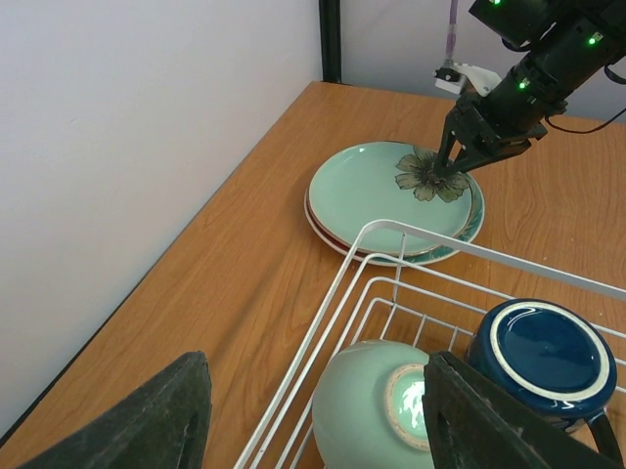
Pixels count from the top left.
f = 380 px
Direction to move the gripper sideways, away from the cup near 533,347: left.
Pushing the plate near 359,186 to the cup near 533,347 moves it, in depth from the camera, closer
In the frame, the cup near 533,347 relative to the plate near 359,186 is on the right.
